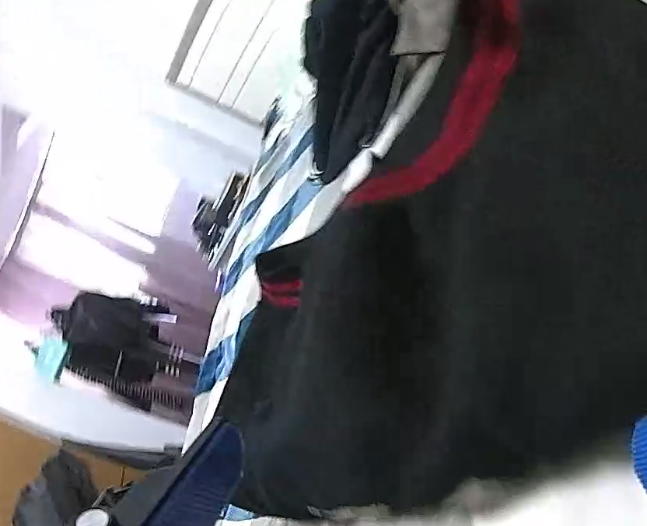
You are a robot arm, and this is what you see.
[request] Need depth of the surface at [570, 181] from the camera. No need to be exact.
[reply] 8 in
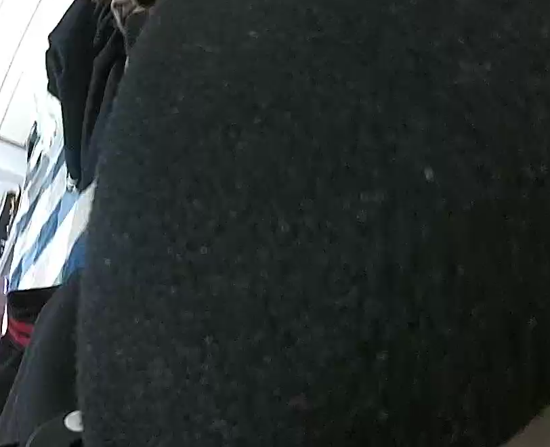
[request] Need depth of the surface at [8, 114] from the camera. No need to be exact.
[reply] 64 in
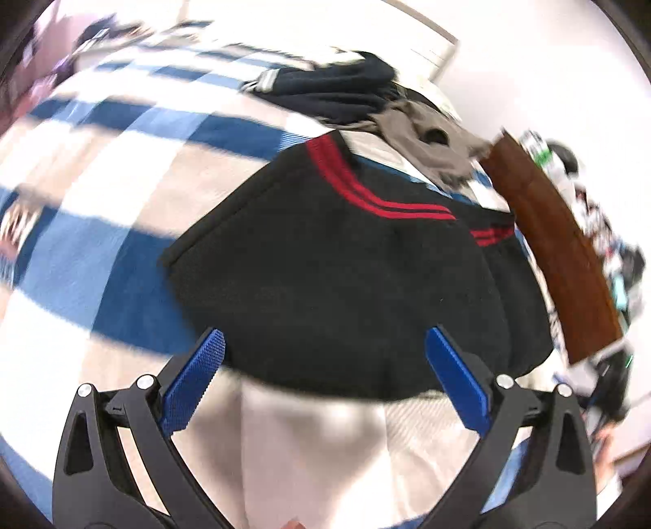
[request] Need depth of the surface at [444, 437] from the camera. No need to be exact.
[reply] 9 in
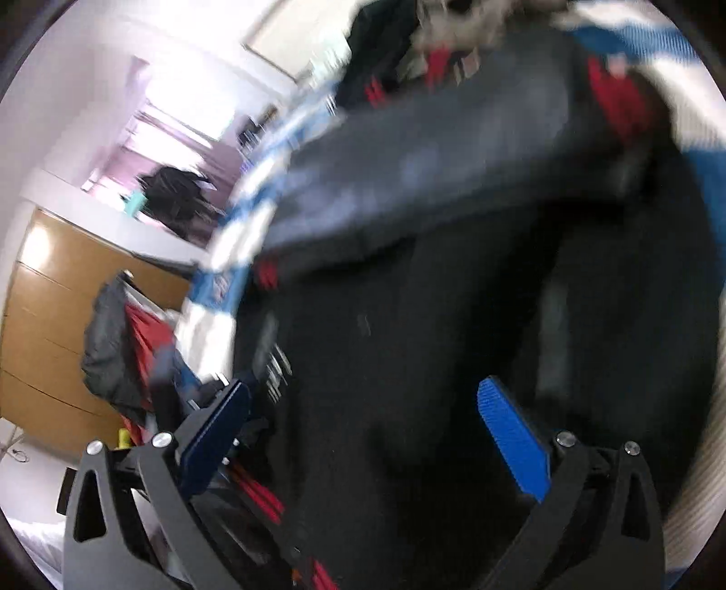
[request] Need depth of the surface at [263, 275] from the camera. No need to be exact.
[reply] 14 in
